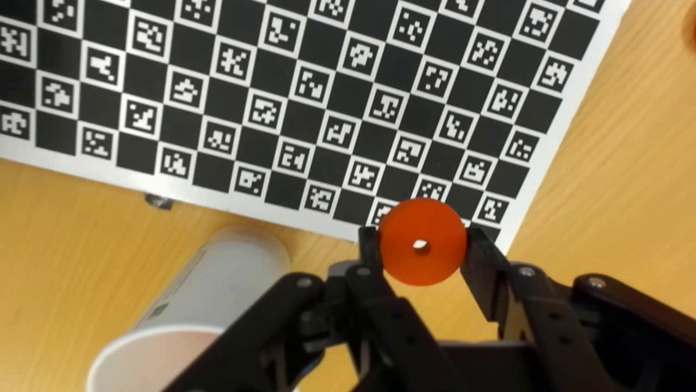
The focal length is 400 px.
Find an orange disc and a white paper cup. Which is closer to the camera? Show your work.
Orange disc: at (421, 226), depth ≈ 16.2 cm
White paper cup: at (240, 263), depth ≈ 20.7 cm
Comparison: 16.2 < 20.7
Closer: orange disc
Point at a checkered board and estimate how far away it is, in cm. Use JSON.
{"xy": [289, 112], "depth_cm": 20.7}
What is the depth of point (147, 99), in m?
0.201
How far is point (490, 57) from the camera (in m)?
0.202
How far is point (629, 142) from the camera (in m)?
0.240
